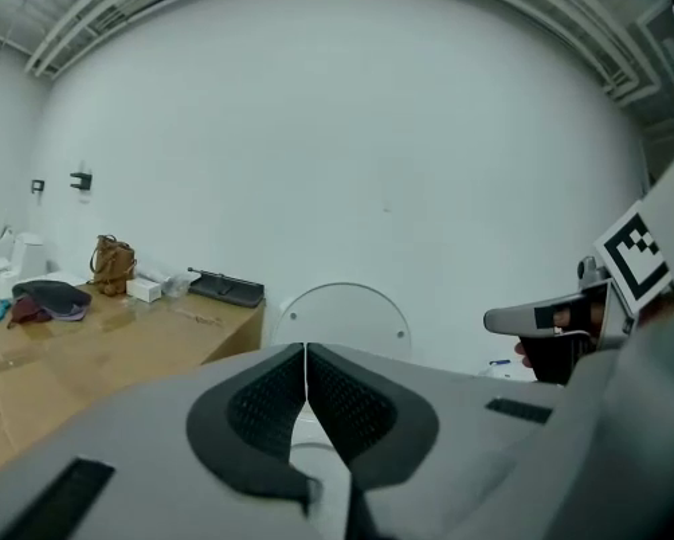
Seen from the camera, the raised lid @ 341,313 lies at a depth of 50.9cm.
The point at 141,204 has a depth from the camera of 64.1cm.
Comparing the point at 475,331 with the point at 321,143, the nearer to the camera is the point at 321,143.
From the lens, the point at 254,93 is about 59.1cm away.
The distance of the raised lid @ 341,313 from the point at 321,143 is about 57.9cm.
The point at 479,133 and the point at 345,423 differ in depth, and the closer of them is the point at 345,423.
distance from the point at 257,202 to the point at 141,204 is roughly 60.1cm
